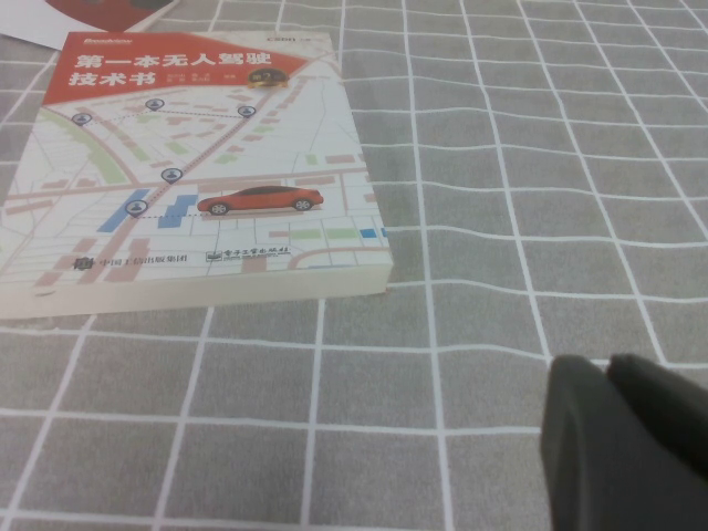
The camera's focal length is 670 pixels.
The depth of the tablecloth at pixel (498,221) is 12.9 inches.
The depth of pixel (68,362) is 10.2 inches.
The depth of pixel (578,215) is 13.2 inches.
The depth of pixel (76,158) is 12.8 inches.
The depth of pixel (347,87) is 16.5 inches.
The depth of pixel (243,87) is 14.9 inches.
